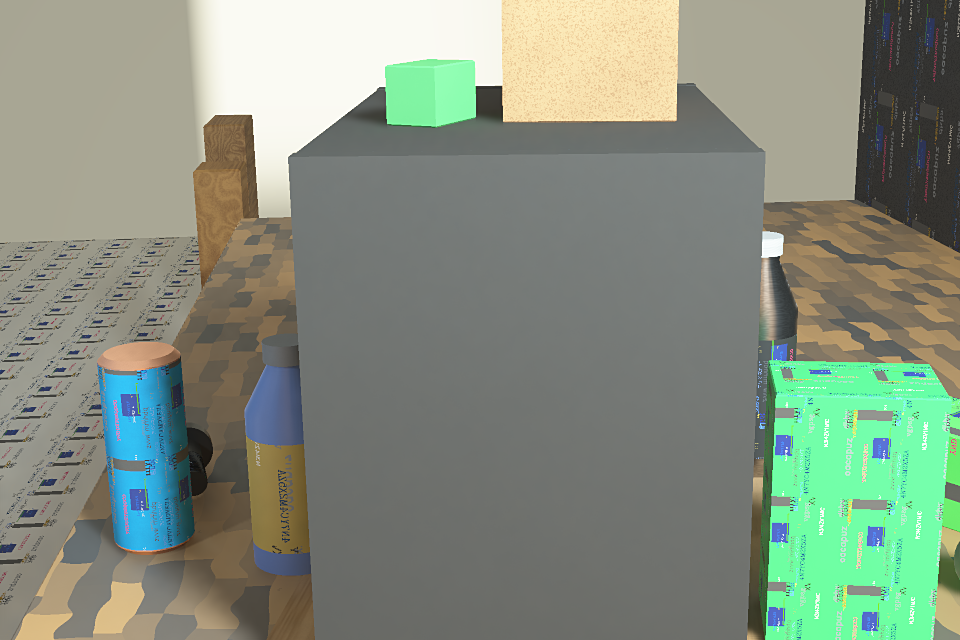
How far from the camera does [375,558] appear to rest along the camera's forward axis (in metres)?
0.69

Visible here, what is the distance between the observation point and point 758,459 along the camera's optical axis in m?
0.99

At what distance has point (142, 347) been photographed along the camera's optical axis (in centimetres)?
88.4

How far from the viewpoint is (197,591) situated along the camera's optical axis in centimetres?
83.7

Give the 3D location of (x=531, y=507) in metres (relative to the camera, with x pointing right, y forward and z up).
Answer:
(0.026, 0.677, -0.095)

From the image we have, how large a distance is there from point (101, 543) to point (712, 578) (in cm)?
43.8

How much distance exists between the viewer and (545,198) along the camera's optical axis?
2.084ft

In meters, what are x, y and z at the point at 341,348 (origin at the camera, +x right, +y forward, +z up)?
(-0.068, 0.661, -0.014)

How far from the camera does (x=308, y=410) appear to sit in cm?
67.0

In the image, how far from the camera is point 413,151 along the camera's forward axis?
0.65 metres

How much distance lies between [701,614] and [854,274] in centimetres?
100.4

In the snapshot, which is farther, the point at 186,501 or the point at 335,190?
the point at 186,501

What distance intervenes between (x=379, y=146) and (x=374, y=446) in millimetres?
150

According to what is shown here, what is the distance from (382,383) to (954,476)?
438 mm

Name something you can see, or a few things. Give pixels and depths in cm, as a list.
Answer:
- box (852, 500): 73.0 cm
- bottle (278, 462): 83.5 cm

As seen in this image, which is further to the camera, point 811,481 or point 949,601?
point 949,601

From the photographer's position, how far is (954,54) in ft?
5.60
